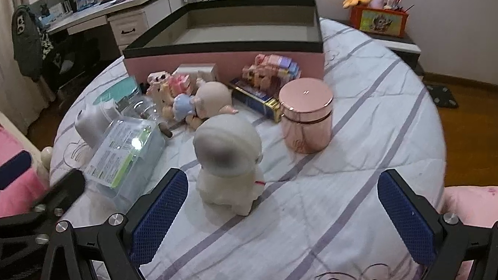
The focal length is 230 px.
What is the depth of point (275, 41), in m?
0.242
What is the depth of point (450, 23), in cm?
124.2
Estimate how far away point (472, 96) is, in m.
1.404
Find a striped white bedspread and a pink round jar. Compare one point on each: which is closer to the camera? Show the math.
Striped white bedspread: at (319, 251), depth ≈ 12.7 cm
Pink round jar: at (304, 99), depth ≈ 17.8 cm
Depths: 12.7 < 17.8
Closer: striped white bedspread
